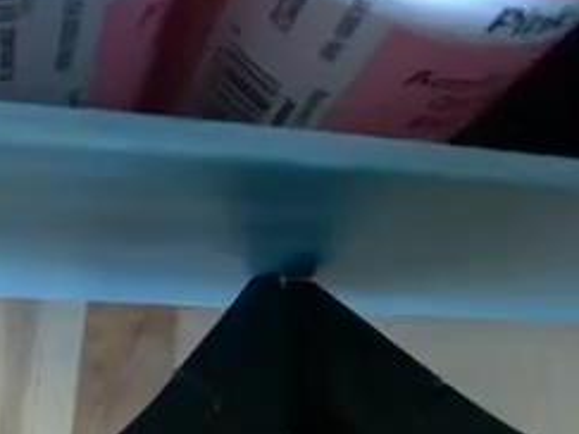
Is the distance from the camera to point [25, 404] greater than the distance to point [15, 1]? Return JSON. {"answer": true}
What is the distance between the camera and point [8, 246]? (in cm) Return JSON. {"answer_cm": 9.5}
Is point [156, 151] less than 4.2 centimeters from the camera? Return JSON. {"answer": false}
Say the depth of point [3, 175]. (in cm) Return JSON. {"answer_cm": 6.9}
